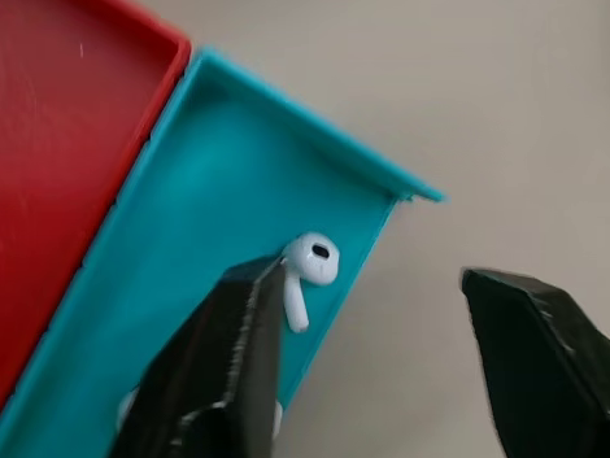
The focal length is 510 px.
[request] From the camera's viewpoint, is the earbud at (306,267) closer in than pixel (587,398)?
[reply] no
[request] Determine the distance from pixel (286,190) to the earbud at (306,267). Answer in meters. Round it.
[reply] approximately 0.02 m
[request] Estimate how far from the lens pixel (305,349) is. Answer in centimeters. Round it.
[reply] approximately 15 cm
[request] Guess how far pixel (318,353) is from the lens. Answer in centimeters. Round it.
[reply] approximately 15 cm
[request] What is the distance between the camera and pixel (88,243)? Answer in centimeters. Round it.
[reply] approximately 13 cm
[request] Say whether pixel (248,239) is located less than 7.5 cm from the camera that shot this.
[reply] no
